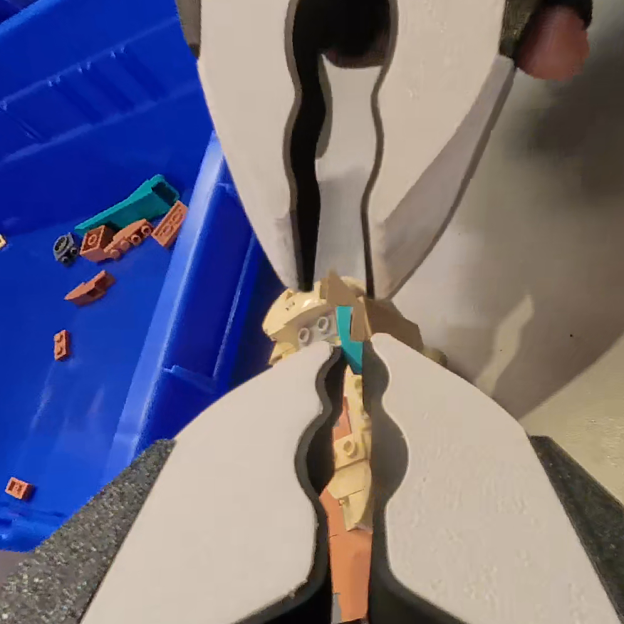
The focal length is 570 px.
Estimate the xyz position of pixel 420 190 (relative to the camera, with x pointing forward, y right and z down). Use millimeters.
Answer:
(126, 24, -25)

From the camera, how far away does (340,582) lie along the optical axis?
0.513 ft

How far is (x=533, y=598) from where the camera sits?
0.064 metres

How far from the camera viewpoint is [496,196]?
219 mm

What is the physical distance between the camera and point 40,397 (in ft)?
1.063

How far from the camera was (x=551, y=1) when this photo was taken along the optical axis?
12.8 cm

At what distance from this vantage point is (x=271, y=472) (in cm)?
8.6

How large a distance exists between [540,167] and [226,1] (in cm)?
12.9

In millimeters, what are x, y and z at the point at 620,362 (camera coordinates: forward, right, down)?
(165, 92, 16)

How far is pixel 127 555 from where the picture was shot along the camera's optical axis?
7.3cm

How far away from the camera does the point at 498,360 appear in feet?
0.613

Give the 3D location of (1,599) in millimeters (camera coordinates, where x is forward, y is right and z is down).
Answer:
(68, -37, 35)

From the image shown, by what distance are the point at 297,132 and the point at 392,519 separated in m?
0.092

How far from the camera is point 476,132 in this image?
0.123m
